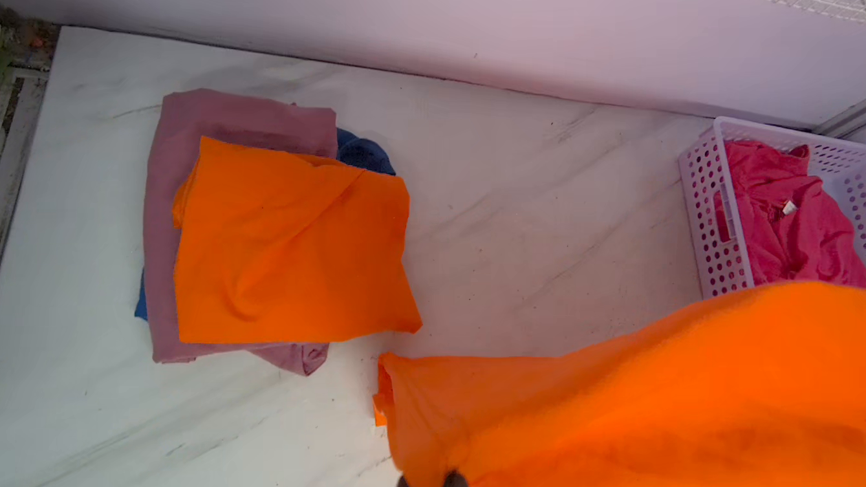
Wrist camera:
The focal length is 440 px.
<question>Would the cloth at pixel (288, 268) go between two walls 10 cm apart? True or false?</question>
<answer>False.</answer>
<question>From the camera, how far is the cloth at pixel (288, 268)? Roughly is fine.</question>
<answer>Around 39 cm.</answer>
